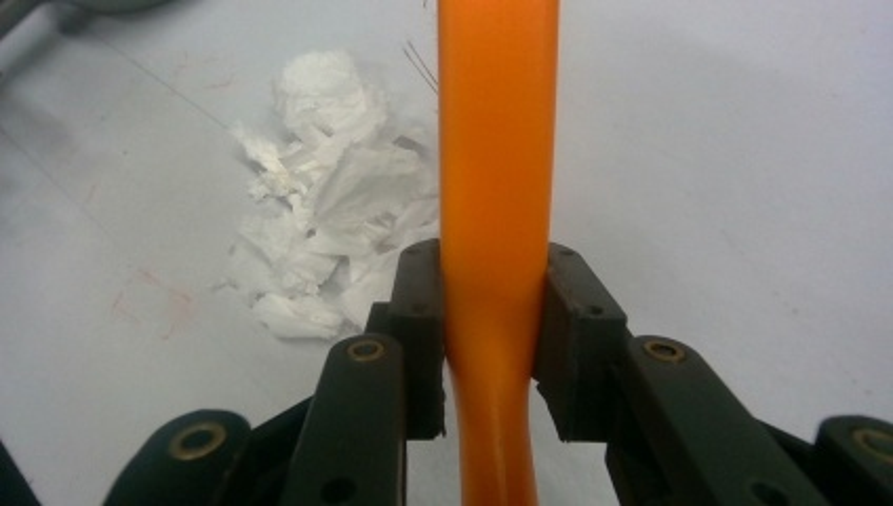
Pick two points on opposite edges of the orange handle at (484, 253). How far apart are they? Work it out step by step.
Physical span ≈ 2.0 cm
Edge pixels: (441, 253), (546, 253)
Span in pixels = 546 − 441 = 105 px
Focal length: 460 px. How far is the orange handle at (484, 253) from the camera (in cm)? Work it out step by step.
Depth = focal length × physical span ÷ span in pixels = 460 × 2.0 ÷ 105 = 8.8 cm
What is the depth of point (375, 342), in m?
0.074
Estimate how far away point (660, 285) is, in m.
0.195
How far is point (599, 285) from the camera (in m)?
0.086
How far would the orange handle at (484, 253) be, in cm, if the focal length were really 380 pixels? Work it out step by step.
Depth = focal length × physical span ÷ span in pixels = 380 × 2.0 ÷ 105 = 7.2 cm
